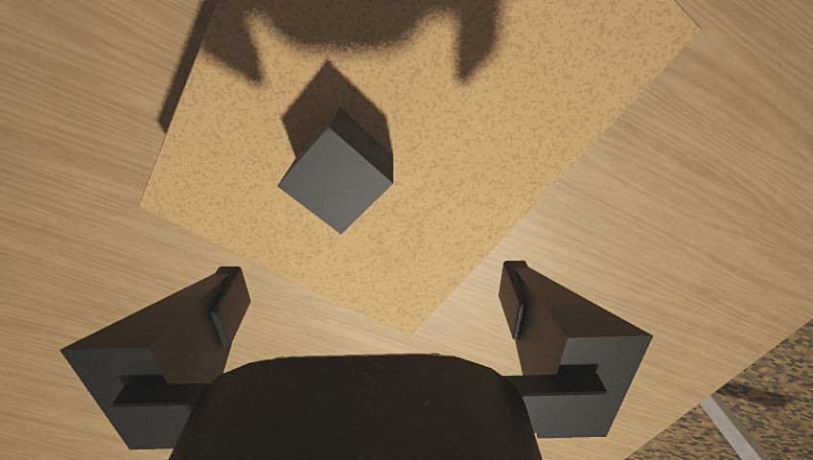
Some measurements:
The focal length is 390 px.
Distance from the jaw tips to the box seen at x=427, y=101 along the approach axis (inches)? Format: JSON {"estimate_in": 4.0}
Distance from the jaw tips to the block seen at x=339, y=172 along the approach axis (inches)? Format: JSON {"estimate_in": 2.4}
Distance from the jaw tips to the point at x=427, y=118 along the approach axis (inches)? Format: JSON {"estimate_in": 4.0}
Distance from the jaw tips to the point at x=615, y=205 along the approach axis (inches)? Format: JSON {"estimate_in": 6.5}
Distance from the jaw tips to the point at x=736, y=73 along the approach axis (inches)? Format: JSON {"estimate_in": 6.6}
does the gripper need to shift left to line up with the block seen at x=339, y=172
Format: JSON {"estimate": true}
